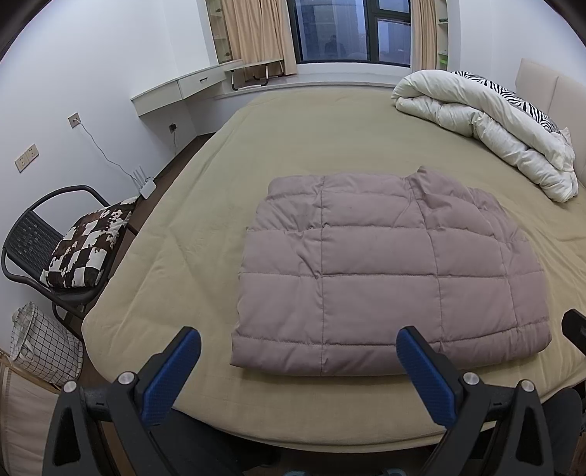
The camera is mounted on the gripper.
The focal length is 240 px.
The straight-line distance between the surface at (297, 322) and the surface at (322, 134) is 27.3 inches.
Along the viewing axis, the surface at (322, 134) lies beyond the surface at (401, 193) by 16.7 inches.
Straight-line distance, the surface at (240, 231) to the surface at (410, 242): 11.1 inches.
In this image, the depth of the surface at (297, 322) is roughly 9.3 inches.
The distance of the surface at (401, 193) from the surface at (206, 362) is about 14.6 inches.
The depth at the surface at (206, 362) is 10.5 inches.
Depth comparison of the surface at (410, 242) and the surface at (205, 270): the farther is the surface at (205, 270).
